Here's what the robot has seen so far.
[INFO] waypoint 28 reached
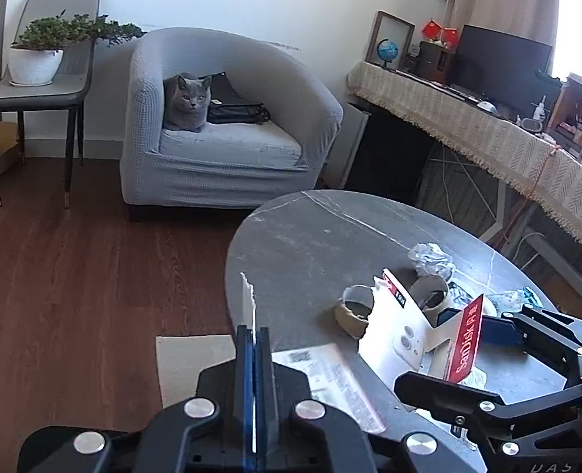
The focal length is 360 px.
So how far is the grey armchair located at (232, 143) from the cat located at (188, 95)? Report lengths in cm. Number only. 21.0
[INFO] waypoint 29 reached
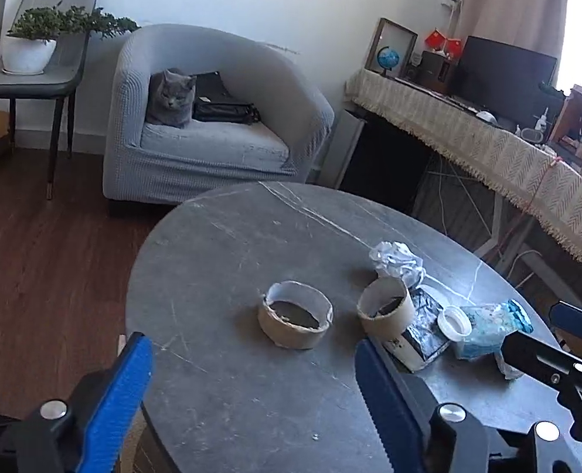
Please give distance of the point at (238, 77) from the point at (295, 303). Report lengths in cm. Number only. 133.5
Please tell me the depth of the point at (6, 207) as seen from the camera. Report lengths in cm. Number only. 96.8
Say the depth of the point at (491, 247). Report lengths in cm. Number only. 123.1
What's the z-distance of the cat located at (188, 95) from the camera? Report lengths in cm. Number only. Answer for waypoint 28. 96.1
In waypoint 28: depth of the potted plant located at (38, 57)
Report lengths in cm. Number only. 89.6
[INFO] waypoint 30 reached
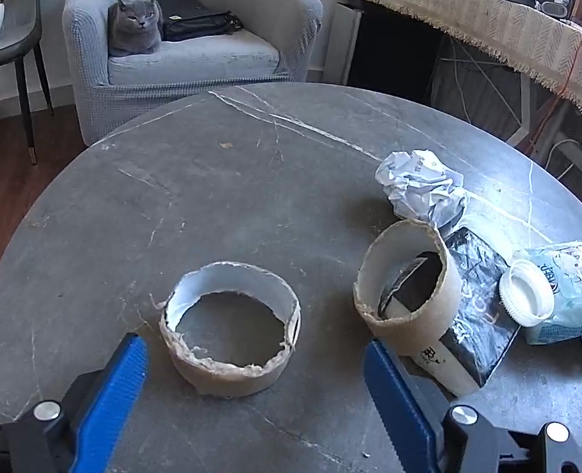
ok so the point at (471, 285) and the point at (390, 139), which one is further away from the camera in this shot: point at (390, 139)
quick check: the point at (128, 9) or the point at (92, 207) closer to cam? point at (92, 207)
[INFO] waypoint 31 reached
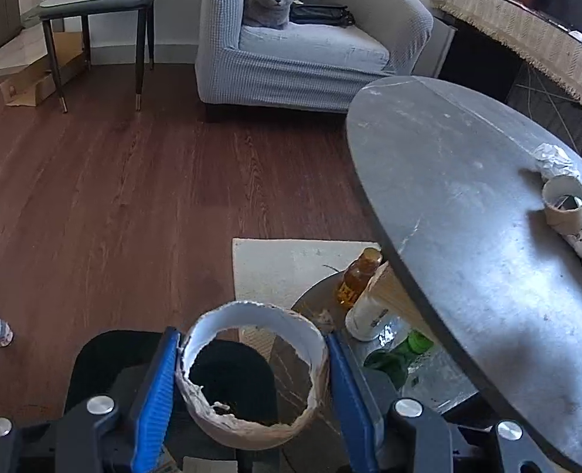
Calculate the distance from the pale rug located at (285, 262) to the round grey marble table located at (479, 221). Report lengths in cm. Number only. 63.1
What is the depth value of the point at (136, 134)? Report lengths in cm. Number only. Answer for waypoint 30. 22.9
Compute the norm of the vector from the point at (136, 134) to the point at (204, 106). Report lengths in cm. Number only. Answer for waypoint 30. 6.5
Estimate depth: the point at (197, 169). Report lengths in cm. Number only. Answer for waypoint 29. 107.2
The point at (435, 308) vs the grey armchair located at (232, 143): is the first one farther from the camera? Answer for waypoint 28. nope
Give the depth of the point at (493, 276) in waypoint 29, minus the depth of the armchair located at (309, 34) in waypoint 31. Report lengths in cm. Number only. -48.6
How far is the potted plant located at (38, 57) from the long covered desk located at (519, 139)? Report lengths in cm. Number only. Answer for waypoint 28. 160.2
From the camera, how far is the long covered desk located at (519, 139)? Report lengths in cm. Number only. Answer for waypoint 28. 93.8
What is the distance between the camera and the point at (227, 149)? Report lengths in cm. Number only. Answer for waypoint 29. 106.9
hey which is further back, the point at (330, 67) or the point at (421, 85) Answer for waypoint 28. point at (330, 67)
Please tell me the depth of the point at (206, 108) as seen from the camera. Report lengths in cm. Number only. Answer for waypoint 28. 104.3
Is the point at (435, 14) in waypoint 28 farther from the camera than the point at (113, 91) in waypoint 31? yep
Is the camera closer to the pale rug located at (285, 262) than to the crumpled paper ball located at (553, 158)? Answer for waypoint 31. nope
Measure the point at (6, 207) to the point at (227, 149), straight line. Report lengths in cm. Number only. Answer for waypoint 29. 82.0
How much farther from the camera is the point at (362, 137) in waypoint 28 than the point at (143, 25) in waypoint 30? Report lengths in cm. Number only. 91.9
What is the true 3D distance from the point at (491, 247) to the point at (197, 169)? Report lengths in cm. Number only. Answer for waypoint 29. 109.7
